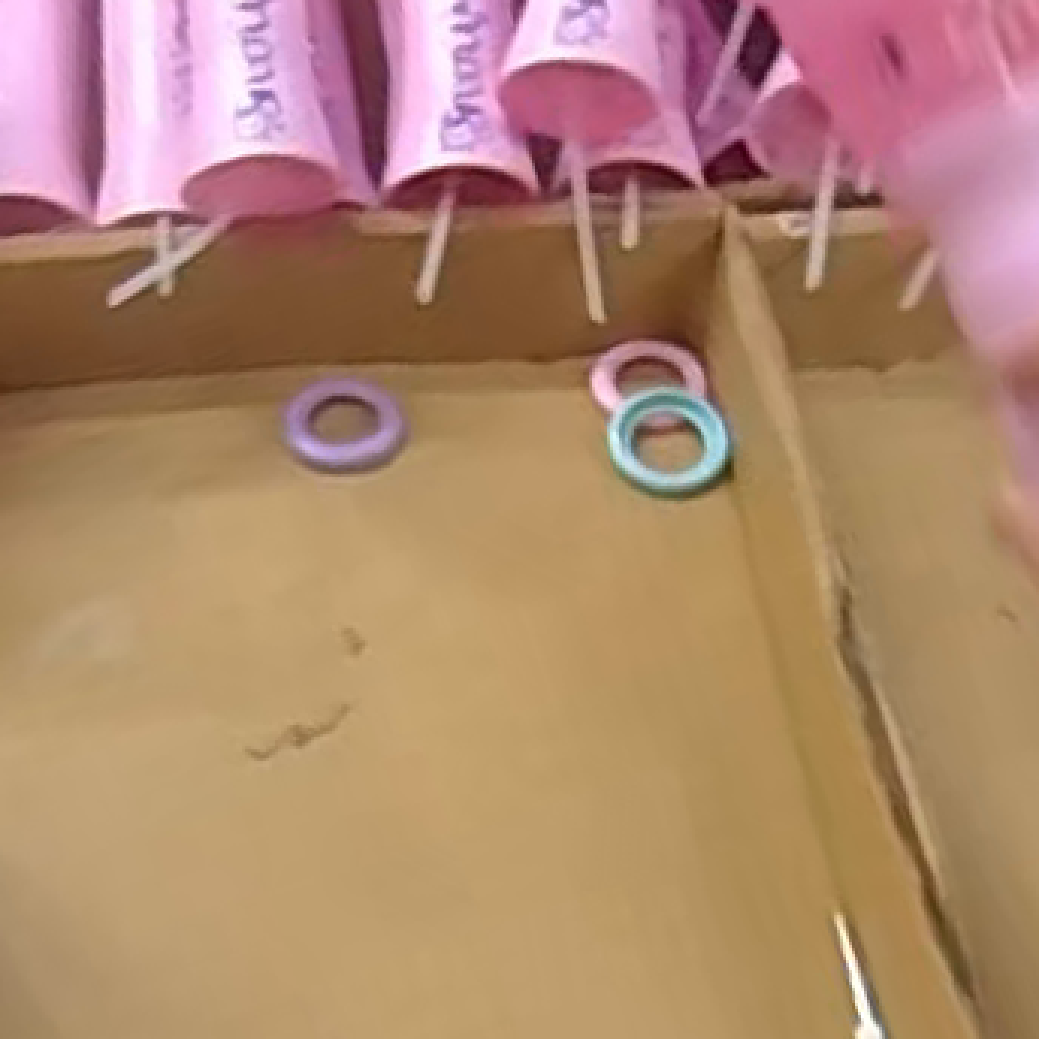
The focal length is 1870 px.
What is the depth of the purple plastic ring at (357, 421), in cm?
60.7
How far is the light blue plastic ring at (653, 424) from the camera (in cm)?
58.9
